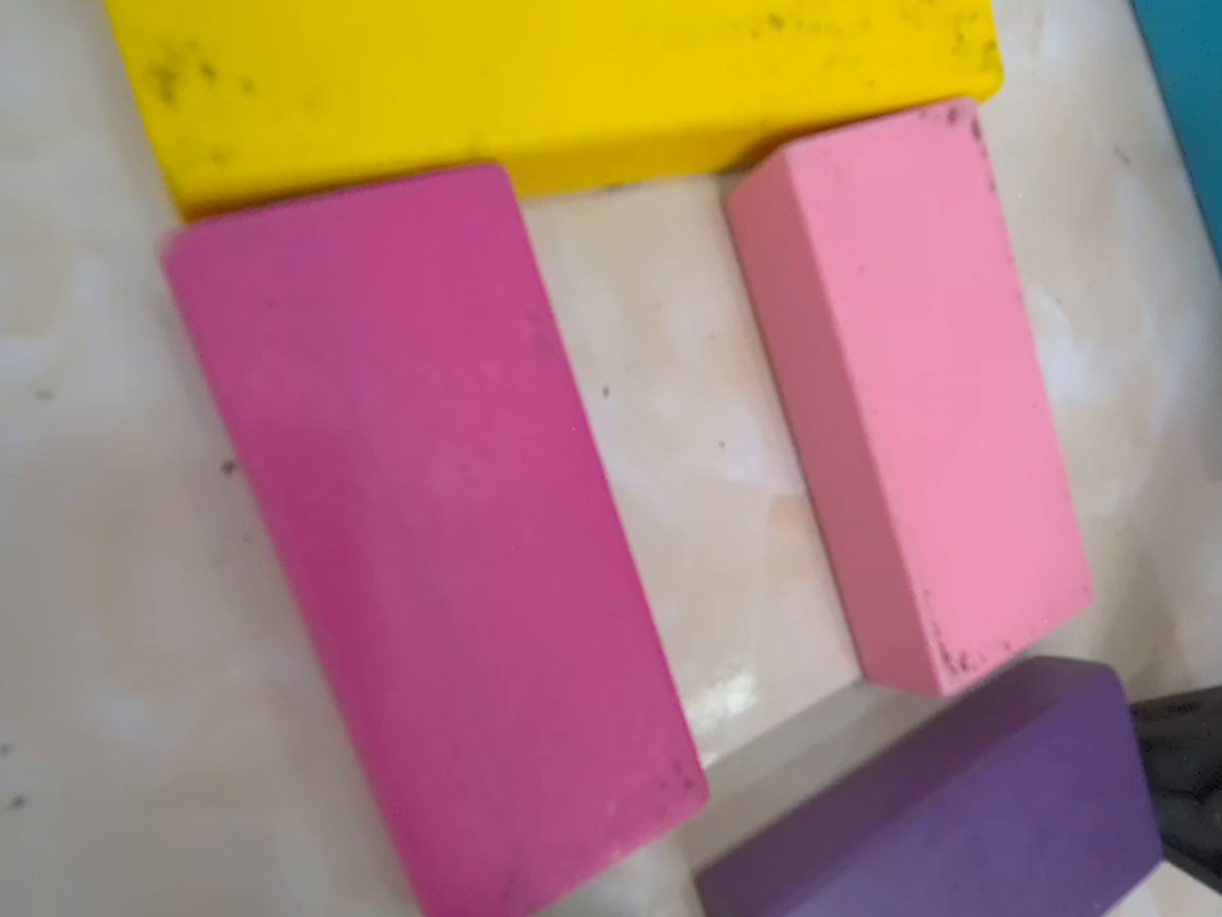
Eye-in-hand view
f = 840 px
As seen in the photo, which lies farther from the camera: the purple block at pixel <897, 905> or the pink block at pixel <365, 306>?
The purple block
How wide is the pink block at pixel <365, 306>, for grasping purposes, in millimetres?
Approx. 27 mm
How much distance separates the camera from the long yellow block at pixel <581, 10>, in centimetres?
Approx. 7.4 cm
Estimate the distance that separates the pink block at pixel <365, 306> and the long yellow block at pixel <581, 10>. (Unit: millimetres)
Approx. 32 mm
